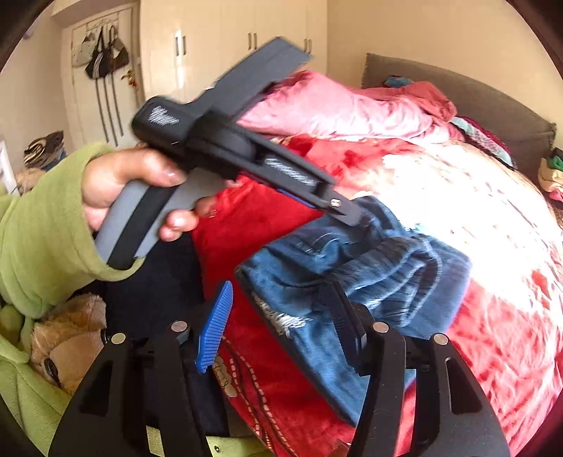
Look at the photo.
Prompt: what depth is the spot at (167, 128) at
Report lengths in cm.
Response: 9.4 cm

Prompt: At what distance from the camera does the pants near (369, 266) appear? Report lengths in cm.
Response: 15.6 cm

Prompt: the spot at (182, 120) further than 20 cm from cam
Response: No

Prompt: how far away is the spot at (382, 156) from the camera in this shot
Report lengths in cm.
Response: 43.2 cm

